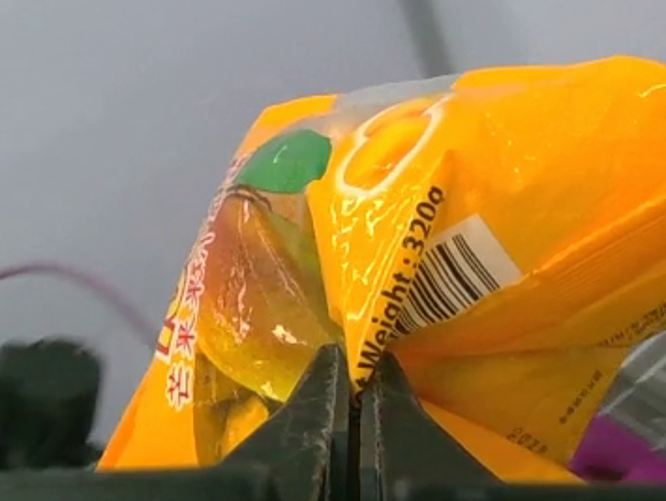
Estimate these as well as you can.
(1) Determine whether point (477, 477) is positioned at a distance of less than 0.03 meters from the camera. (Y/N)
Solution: N.
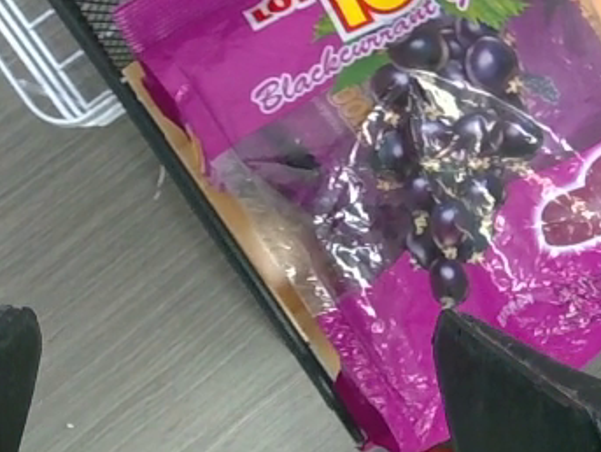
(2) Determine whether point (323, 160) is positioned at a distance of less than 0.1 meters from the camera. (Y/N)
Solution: N.
